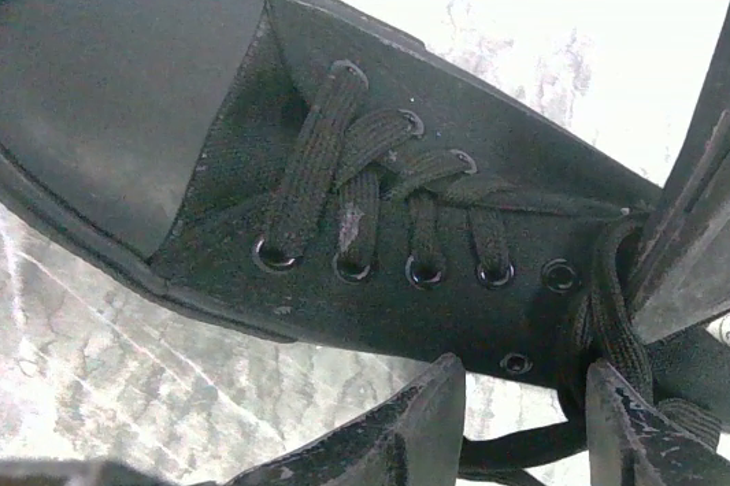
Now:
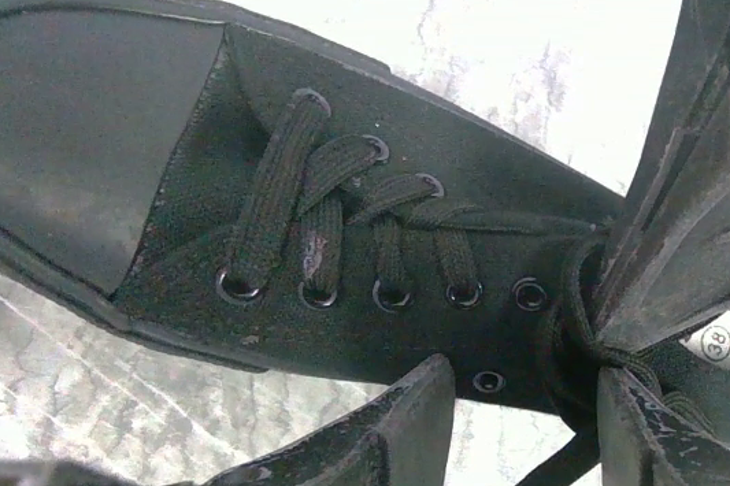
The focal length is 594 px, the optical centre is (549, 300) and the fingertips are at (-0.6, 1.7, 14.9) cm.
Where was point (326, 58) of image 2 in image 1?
[364, 31]
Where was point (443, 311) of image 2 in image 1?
[473, 290]
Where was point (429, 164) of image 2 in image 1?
[462, 141]
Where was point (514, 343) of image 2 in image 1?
[543, 324]
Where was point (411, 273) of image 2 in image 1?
[444, 250]
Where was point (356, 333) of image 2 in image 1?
[387, 308]
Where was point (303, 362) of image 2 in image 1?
[332, 334]
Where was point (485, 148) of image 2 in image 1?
[517, 128]
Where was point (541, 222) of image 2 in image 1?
[573, 204]
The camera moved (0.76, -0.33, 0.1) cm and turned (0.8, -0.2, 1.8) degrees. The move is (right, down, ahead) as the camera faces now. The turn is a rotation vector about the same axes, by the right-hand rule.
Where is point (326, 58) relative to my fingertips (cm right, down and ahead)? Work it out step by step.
Match in image 1: (364, 31)
Lens distortion: small
Corrected for the turn = (364, 31) rotated by (-0.8, 0.2, -1.8) degrees = (359, 47)
Parallax in x = 359 − 326 = 33 px
Pixels from centre = 359 − 549 = -190 px
Depth = (focal length × move right − pixels from centre × move ahead) ÷ parallax = (594 × 0.76 − (-190) × 0.1) ÷ 33 = (451.44 − (-19)) ÷ 33 = 470.44 ÷ 33 = 14.3 cm
Right of the camera = (x − centre x) × depth ÷ focal length = (326 − 549) × 14.3 ÷ 594 = -5.4 cm
Down from the camera = (y − centre y) × depth ÷ focal length = (58 − 300) × 14.3 ÷ 594 = -5.8 cm
From the fingertips = (right, down, depth) − fingertips = (-5.4, -5.8, 14.3) − (-0.6, 1.7, 14.9) = (-4.8, -7.5, -0.6) cm
If I closed now, would that point be between the fingertips? no
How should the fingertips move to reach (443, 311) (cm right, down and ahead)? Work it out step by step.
Match in image 1: (473, 290)
Lens distortion: small
Corrected for the turn = (473, 290) rotated by (-0.8, 0.2, -1.8) degrees = (475, 301)
Parallax in x = 475 − 443 = 32 px
Pixels from centre = 475 − 549 = -74 px
Depth = (focal length × move right − pixels from centre × move ahead) ÷ parallax = (594 × 0.76 − (-74) × 0.1) ÷ 32 = (451.44 − (-7.4)) ÷ 32 = 458.84 ÷ 32 = 14.3 cm
Right of the camera = (x − centre x) × depth ÷ focal length = (443 − 549) × 14.3 ÷ 594 = -2.6 cm
Down from the camera = (y − centre y) × depth ÷ focal length = (311 − 300) × 14.3 ÷ 594 = 0.3 cm
From the fingertips = (right, down, depth) − fingertips = (-2.6, 0.3, 14.3) − (-0.6, 1.7, 14.9) = (-2.0, -1.4, -0.6) cm
If I closed now, would that point be between the fingertips? maybe
